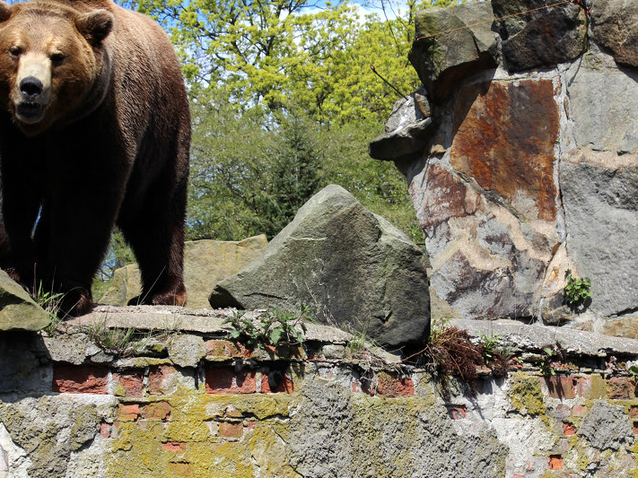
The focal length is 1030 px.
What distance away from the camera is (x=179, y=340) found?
393 centimetres

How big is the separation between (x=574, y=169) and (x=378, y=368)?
11.0ft

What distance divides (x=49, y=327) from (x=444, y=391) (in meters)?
1.77

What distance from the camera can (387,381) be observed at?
4381 millimetres

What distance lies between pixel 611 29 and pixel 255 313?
4.09 meters

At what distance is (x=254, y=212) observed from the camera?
11443mm

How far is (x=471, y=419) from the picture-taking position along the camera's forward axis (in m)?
4.61

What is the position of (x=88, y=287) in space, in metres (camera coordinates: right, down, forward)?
(-0.99, 0.21, 4.43)

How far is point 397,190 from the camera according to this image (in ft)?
45.6

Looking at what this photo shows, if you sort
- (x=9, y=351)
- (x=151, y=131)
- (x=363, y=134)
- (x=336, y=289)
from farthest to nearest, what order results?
(x=363, y=134), (x=151, y=131), (x=336, y=289), (x=9, y=351)

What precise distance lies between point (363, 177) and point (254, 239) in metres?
7.21

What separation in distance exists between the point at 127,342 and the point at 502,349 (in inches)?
71.9

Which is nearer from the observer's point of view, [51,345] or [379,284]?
[51,345]

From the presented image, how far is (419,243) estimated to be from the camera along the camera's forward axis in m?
11.3

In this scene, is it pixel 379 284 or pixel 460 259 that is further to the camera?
pixel 460 259

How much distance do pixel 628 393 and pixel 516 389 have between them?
0.81 metres

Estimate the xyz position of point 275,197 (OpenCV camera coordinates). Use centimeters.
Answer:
(-47, -45, 1118)

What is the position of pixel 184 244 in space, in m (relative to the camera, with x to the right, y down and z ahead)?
(-0.80, 0.03, 6.13)

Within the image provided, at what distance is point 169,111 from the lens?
5.62 metres

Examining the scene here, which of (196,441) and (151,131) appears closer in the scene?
(196,441)

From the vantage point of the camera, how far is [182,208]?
589 centimetres

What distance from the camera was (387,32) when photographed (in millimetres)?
23527

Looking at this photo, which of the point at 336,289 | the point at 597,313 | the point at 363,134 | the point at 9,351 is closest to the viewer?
the point at 9,351
